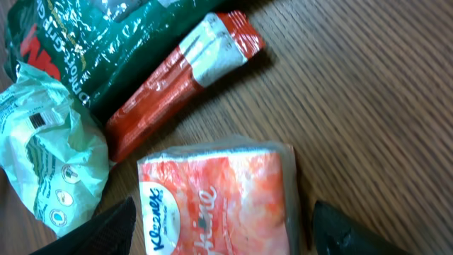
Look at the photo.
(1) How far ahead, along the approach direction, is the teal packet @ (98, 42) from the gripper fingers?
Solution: 76 millimeters.
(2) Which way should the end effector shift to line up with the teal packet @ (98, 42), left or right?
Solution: Left.
